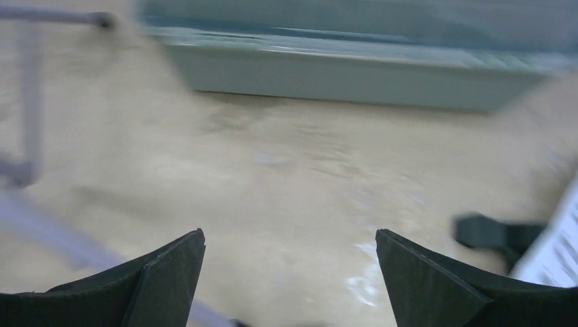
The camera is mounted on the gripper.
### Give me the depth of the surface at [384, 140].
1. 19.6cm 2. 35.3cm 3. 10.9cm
2. 35.3cm

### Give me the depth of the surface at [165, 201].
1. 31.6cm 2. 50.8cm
1. 31.6cm

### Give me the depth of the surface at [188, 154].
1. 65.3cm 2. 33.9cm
2. 33.9cm

